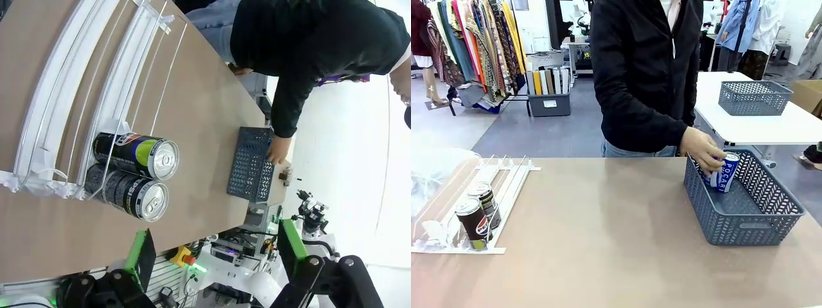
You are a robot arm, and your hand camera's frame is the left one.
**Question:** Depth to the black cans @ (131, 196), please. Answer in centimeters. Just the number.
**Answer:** 28.5

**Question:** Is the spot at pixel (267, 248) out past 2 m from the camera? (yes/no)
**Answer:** yes

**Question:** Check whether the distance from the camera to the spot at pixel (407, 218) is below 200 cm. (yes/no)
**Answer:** no

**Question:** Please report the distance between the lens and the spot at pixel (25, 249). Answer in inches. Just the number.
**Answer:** 10.2

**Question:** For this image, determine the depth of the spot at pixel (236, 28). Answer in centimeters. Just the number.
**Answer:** 69.9

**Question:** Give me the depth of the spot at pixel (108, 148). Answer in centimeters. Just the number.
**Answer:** 32.7

